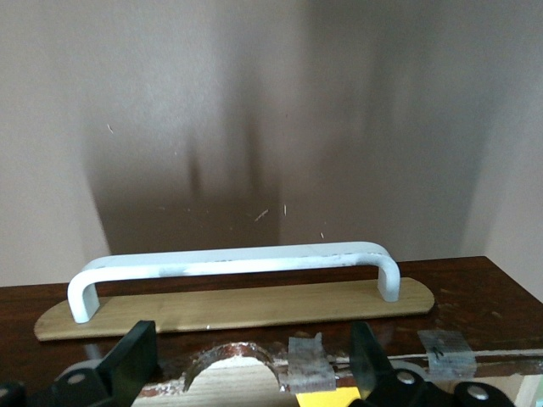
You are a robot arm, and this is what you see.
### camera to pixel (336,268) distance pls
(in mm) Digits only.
202

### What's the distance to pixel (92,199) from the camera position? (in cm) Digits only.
30.0

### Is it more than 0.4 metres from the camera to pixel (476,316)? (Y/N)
N

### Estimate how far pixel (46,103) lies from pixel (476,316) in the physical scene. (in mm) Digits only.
333

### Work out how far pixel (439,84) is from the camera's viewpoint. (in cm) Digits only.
27.3

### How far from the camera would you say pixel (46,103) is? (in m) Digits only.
0.263

